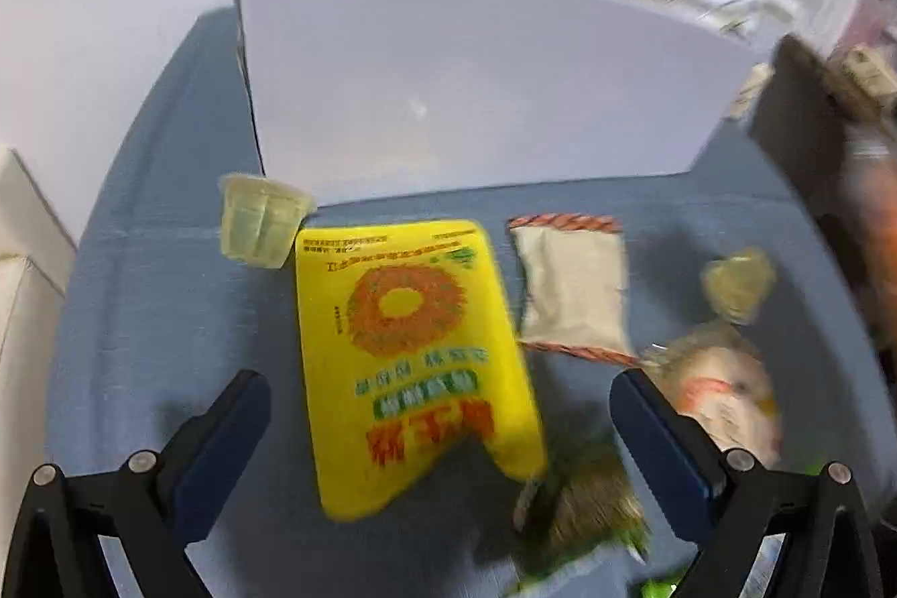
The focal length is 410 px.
Question: To be at the jelly cup, must the green packet located at (576, 520) go farther from the camera or closer to it?
Answer: farther

Question: Seen from the wrist camera, is moving the yellow packet located at (411, 359) toward the green packet located at (576, 520) a move to the right or to the left?
Answer: right

Question: On the image's horizontal axis, does the green packet located at (576, 520) fall left or right of the jelly cup?
Answer: right

Question: Where the white pouch is the reference, is the jelly cup right or left of it in the photo?
Answer: left

